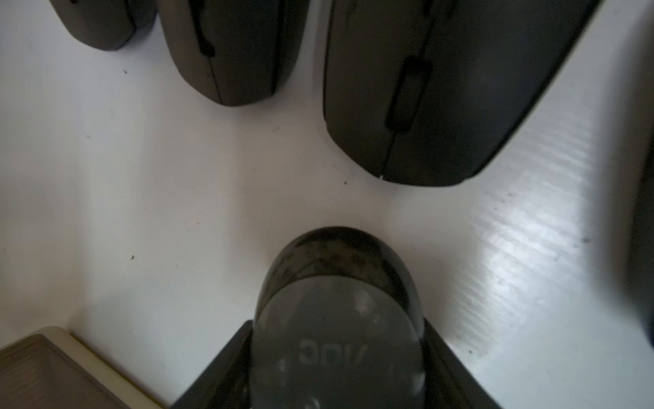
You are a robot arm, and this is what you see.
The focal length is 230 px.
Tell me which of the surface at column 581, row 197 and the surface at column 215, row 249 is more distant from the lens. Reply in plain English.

The surface at column 215, row 249, it's more distant.

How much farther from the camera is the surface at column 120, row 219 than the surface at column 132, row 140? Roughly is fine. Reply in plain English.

Roughly 0.02 m farther from the camera.

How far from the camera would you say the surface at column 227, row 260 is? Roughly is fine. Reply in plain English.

About 0.13 m from the camera.

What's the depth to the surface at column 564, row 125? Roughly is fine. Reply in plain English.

The camera is 0.07 m from the surface at column 564, row 125.

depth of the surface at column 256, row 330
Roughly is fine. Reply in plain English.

Its depth is about 0.08 m.

